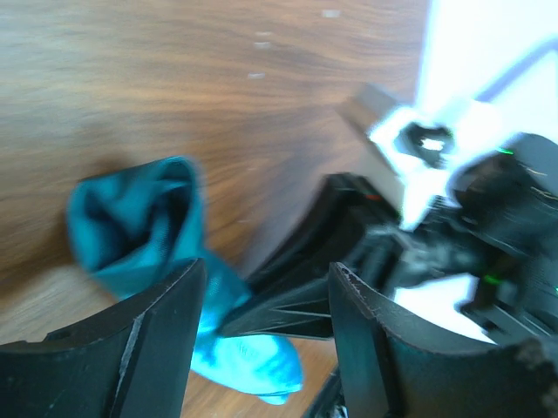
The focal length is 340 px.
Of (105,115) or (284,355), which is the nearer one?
(105,115)

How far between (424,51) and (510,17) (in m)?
0.130

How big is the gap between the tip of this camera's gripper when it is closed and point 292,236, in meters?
0.082

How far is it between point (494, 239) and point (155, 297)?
20.2cm

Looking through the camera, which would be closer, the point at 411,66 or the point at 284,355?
the point at 284,355

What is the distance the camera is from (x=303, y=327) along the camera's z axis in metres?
0.232

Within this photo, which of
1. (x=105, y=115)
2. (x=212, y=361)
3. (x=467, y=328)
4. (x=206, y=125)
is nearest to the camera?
(x=105, y=115)

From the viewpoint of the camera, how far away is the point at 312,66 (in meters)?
0.271

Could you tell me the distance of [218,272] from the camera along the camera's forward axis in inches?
7.81

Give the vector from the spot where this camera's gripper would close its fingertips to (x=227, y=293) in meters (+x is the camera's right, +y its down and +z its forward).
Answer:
(-0.027, 0.026, 0.058)

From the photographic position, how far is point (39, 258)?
5.30 inches

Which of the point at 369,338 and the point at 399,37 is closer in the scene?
the point at 369,338

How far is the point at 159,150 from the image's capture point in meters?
0.170

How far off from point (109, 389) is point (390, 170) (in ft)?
0.556

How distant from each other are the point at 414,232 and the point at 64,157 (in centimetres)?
19.5

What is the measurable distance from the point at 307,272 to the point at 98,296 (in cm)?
11.3

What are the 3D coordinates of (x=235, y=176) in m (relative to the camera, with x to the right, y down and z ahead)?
(-0.032, -0.023, 0.224)

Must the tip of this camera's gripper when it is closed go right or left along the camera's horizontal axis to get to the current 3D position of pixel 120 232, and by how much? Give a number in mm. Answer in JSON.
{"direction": "left", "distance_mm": 61}

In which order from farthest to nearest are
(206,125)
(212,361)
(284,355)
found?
(284,355)
(212,361)
(206,125)

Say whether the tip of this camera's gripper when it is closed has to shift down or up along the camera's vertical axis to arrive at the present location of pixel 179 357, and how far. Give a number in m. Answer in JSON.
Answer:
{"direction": "down", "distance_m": 0.023}

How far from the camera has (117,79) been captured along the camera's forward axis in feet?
0.470

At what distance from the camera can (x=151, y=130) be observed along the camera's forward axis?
0.535 feet

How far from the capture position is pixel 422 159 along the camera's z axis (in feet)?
0.570

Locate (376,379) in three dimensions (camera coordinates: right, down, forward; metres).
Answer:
(0.020, 0.037, 0.074)

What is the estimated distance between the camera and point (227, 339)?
22.1 centimetres

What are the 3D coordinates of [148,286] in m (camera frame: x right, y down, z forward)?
(-0.056, 0.030, 0.138)

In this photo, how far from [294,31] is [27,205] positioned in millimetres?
198
